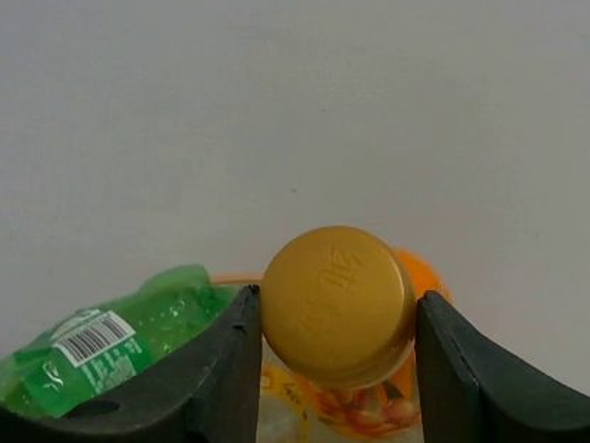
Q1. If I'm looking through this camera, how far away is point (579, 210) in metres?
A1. Looks like 0.280 meters.

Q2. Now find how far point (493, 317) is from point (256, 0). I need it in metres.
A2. Best guess: 0.225 meters.

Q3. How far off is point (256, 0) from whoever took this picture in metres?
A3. Around 0.297 meters.

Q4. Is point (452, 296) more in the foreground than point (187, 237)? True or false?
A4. True.

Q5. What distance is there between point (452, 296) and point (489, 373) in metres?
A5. I'd say 0.256 meters.

